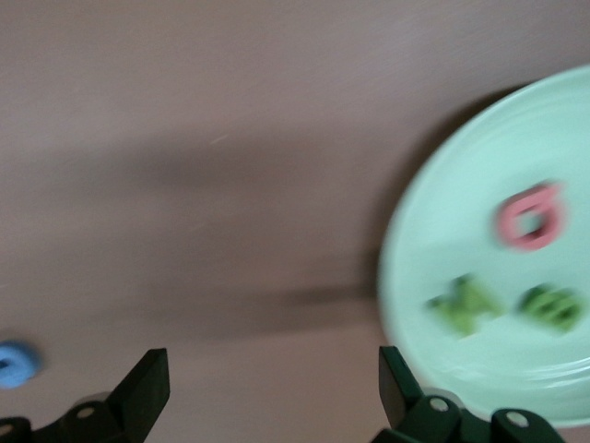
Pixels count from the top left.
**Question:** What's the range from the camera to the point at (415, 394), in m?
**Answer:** Roughly 0.113 metres.

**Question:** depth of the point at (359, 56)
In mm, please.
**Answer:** It's 178 millimetres away.

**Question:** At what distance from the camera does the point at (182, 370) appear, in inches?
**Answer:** Its depth is about 9.4 inches.

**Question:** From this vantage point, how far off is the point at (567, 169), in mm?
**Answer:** Close to 186 millimetres.

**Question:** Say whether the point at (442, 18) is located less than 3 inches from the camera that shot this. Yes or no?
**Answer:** No.

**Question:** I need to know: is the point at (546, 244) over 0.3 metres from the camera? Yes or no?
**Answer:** No.

